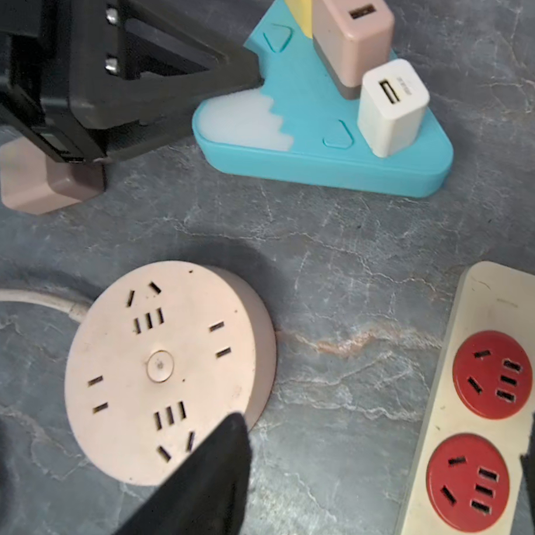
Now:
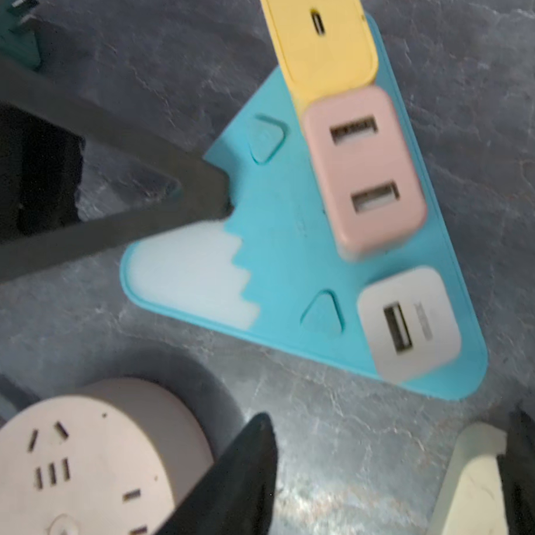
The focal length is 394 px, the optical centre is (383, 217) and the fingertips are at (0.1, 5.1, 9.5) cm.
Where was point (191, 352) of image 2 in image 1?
[246, 241]
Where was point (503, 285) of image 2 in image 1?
[484, 169]
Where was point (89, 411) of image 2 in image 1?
[178, 270]
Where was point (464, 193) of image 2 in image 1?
[451, 108]
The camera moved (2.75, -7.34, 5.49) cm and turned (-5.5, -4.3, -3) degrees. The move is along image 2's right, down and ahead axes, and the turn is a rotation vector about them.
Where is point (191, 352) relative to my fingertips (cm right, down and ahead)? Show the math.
Match in image 1: (246, 241)
Lens distortion: small
Without the rotation = (246, 241) rotated by (5.5, 4.3, 3) degrees = (278, 197)
Parallax in y = 197 - 352 = -155 px
Pixels from centre = 197 - 217 = -20 px
Depth = (focal length · move down - pixels from centre · move ahead) / parallax = (394 · (-7.34) - (-20) · 5.49) / (-155) = (-2891.96 - (-109.8)) / (-155) = -2782.16 / (-155) = 17.9 cm
Right of the camera ≈ -8.8 cm
Down from the camera ≈ 5.7 cm
From the fingertips = (right, down, depth) - fingertips = (-8.8, 5.7, 17.9) - (0.1, 5.1, 9.5) = (-8.9, 0.6, 8.4) cm
Would the fingertips close on that exact spot? no
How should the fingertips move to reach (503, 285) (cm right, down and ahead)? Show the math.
Match in image 1: (484, 169)
Lens distortion: small
Without the rotation = (484, 169) rotated by (5.5, 4.3, 3) degrees = (522, 135)
Parallax in y = 135 - 285 = -150 px
Pixels from centre = 135 - 217 = -82 px
Depth = (focal length · move down - pixels from centre · move ahead) / parallax = (394 · (-7.34) - (-82) · 5.49) / (-150) = (-2891.96 - (-450.18)) / (-150) = -2441.78 / (-150) = 16.3 cm
Right of the camera ≈ 4.9 cm
Down from the camera ≈ 2.6 cm
From the fingertips = (right, down, depth) - fingertips = (4.9, 2.6, 16.3) - (0.1, 5.1, 9.5) = (4.8, -2.5, 6.8) cm
Would the fingertips close on that exact spot? no
